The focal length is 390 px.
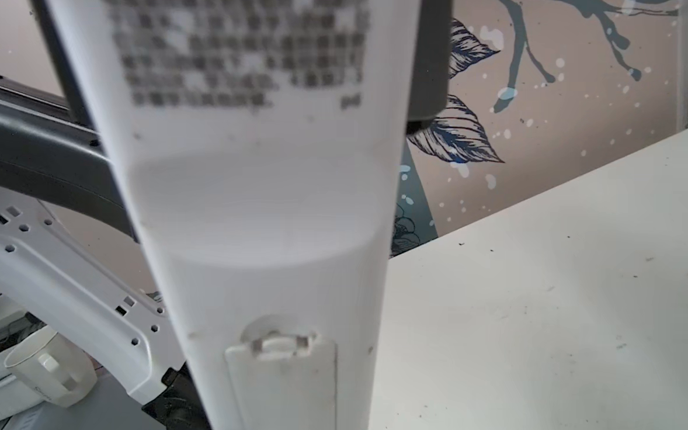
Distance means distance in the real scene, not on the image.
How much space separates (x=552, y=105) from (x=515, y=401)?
1.521 feet

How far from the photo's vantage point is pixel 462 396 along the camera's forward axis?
0.382 m

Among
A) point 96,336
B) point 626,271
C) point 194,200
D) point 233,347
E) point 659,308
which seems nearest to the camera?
point 194,200

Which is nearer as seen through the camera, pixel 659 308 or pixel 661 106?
pixel 659 308

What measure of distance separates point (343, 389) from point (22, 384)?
793 mm

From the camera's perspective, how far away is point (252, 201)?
0.208 ft

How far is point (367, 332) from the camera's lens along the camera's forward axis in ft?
0.285

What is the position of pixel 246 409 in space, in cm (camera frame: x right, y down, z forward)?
(-2.4, 4.6, 9.7)

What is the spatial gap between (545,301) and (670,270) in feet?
0.415

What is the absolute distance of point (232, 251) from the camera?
0.069m

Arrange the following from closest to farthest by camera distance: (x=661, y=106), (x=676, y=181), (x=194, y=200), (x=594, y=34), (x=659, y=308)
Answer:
(x=194, y=200) < (x=659, y=308) < (x=676, y=181) < (x=594, y=34) < (x=661, y=106)

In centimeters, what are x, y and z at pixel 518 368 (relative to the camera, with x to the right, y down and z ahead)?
(17.5, 14.4, 38.2)

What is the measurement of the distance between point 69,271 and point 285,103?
1.200ft

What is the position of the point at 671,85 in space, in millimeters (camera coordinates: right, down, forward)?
(531, -195, 636)

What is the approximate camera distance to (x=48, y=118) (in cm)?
28.8

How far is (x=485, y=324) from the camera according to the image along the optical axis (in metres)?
0.443

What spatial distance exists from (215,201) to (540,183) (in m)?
0.721

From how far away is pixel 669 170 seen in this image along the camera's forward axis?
1.752 ft

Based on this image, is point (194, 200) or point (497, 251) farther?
point (497, 251)

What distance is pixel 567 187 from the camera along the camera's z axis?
23.39 inches

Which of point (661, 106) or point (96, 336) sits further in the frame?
point (661, 106)

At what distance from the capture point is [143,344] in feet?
1.082

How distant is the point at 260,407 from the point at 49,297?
31.9 centimetres
